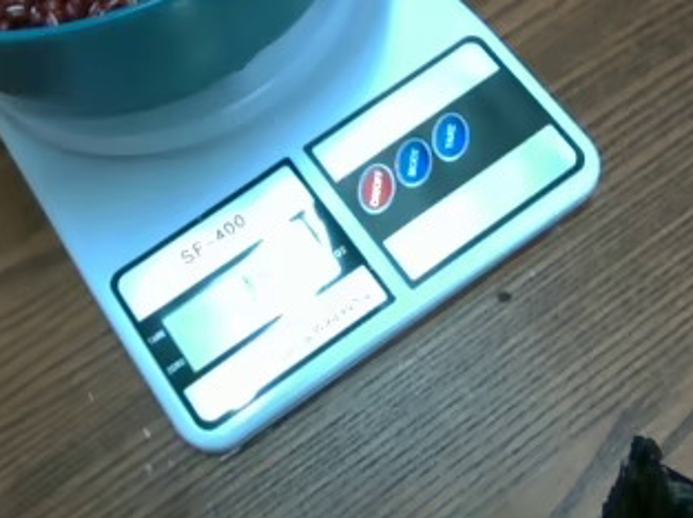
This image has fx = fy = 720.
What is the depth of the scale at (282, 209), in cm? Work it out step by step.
Real size ≈ 15.2 cm
Edge pixels: (86, 281), (479, 19)
Size in the image = sqrt((479 - 86)^2 + (281 - 19)^2) = 472 px
Depth = focal length * real size / size in the image = 720 * 15.2 / 472 = 23.2 cm
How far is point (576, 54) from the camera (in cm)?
25.0
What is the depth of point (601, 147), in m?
0.24
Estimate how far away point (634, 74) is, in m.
0.24
